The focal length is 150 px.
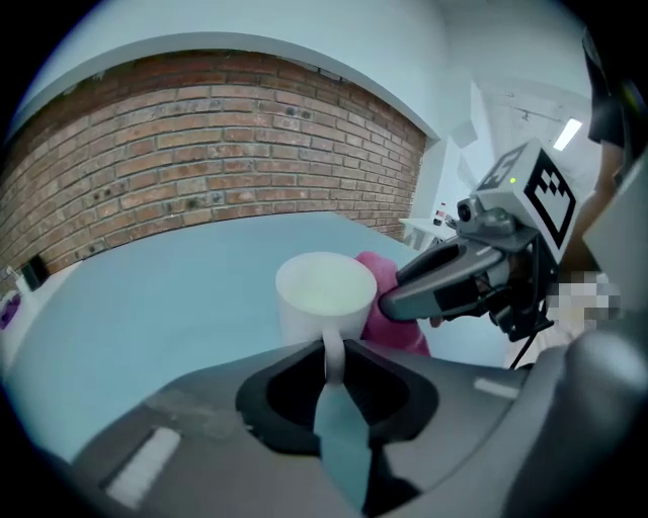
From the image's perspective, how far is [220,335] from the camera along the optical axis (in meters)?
0.15

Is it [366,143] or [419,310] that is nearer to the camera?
[419,310]

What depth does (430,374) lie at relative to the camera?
50mm

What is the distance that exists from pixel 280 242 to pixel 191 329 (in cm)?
28.9

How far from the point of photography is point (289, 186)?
59.8 cm

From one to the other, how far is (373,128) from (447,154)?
2.196 ft

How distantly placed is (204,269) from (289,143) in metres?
0.56

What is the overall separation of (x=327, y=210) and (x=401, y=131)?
0.75 meters

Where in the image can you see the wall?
(201,133)

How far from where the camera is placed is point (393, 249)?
42.4 centimetres

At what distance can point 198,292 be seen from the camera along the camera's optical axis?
7.94 inches

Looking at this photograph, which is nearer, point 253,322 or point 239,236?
point 253,322

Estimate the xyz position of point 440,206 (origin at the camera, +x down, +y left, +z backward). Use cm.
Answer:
(-36.3, -72.7, -81.8)

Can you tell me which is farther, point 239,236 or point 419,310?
point 239,236

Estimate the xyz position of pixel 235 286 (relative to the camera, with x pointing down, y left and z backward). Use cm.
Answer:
(4.0, 15.3, -23.0)

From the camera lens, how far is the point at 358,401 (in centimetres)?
8.4

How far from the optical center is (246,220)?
1.749 ft

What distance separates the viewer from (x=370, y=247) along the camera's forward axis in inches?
16.35
